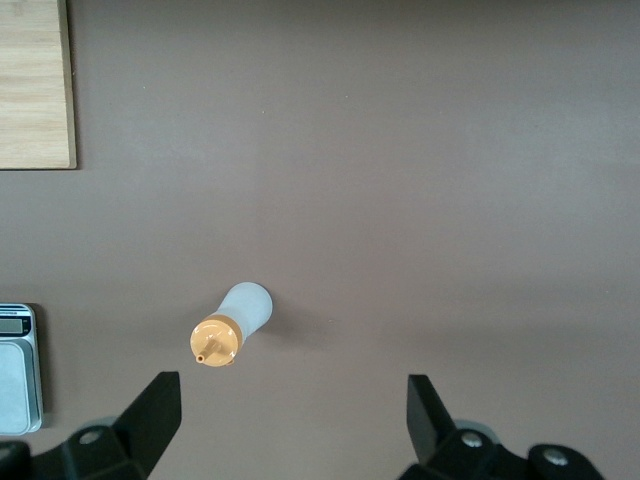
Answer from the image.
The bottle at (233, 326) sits 10.7 inches from the gripper's fingertips.
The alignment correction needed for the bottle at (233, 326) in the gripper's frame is 3.3 inches to the left and 2.4 inches down.
